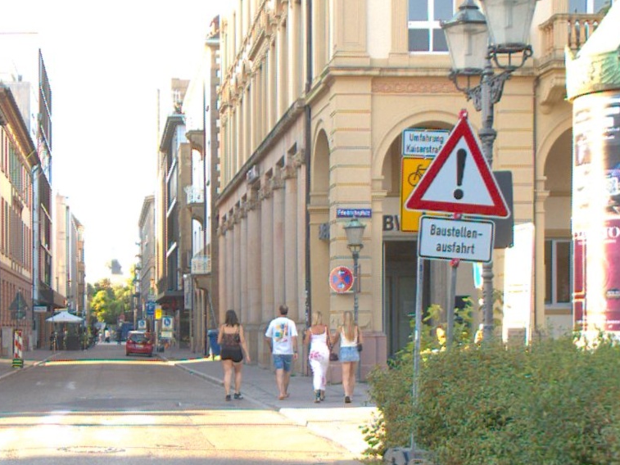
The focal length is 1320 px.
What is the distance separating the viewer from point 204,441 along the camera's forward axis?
53.9ft

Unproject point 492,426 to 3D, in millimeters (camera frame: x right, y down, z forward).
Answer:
(1187, 1218, 8801)

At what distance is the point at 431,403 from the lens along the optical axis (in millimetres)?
9908

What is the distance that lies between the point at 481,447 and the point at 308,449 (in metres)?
6.70

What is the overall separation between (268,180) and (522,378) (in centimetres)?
3626

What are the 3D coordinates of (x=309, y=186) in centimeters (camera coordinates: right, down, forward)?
(-3, -118, 3590)

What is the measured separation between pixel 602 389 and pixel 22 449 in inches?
358

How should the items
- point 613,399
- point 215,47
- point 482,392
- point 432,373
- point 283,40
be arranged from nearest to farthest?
point 613,399 → point 482,392 → point 432,373 → point 283,40 → point 215,47

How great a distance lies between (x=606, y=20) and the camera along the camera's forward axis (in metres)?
16.1

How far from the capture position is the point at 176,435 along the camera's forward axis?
17.3 meters

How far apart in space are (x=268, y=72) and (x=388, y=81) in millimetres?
13799

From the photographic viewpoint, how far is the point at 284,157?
3996cm

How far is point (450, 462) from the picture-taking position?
398 inches

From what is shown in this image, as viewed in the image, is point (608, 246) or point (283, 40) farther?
point (283, 40)

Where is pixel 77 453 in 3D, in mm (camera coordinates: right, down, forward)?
(-2570, 2337, 14388)

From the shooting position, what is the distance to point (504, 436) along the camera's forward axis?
8.48 meters

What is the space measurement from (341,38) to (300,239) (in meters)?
6.45

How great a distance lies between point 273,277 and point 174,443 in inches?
1149

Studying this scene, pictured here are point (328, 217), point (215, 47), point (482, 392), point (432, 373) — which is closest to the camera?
point (482, 392)

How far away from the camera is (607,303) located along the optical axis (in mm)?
15494

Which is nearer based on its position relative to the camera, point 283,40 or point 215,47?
point 283,40

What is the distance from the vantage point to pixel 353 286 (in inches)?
1251

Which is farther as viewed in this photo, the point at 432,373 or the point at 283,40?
the point at 283,40
